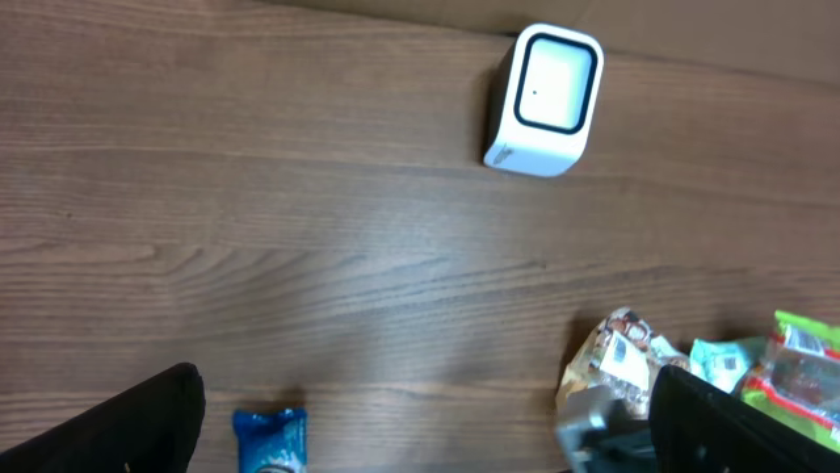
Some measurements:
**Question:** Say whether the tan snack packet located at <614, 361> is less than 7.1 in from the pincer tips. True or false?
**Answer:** false

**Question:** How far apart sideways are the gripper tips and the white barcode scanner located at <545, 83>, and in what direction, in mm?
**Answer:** 114 to the right

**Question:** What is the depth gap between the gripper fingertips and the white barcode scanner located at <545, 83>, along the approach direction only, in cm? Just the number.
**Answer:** 34.6

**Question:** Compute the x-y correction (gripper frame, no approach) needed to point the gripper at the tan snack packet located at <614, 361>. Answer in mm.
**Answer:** 180 to the right; 207 down

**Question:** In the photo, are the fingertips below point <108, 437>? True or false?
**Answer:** false

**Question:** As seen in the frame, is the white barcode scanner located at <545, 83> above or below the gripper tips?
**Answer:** above

